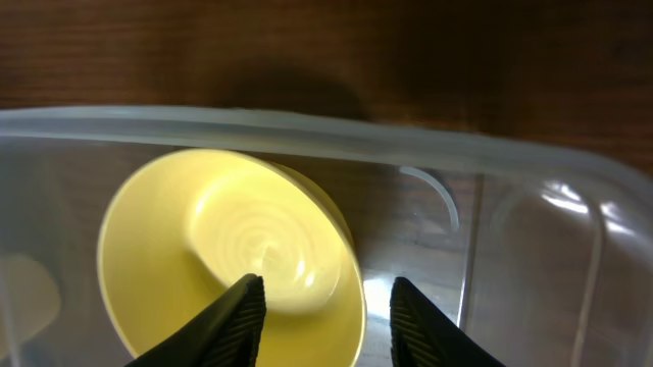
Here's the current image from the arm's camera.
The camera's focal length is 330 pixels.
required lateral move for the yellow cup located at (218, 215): Left
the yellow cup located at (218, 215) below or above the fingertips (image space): Above
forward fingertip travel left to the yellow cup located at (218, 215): 77 mm
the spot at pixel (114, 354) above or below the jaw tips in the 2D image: Below
